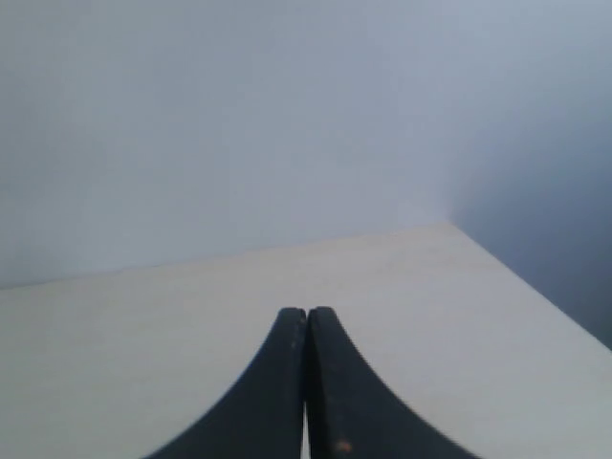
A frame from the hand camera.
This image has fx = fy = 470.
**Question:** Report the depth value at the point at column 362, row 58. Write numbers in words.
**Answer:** sixty-two centimetres

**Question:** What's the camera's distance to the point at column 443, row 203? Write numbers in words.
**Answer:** seventy-six centimetres

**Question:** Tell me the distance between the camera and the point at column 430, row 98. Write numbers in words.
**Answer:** sixty-six centimetres

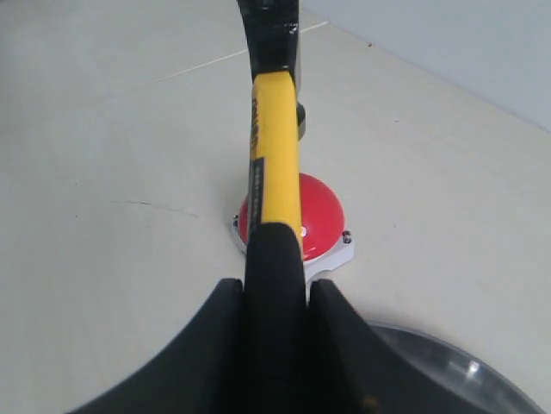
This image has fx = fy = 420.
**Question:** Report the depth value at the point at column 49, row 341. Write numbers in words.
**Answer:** thirty-four centimetres

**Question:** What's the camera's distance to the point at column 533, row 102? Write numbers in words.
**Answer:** forty-eight centimetres

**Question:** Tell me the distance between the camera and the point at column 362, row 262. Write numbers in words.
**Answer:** thirty-seven centimetres

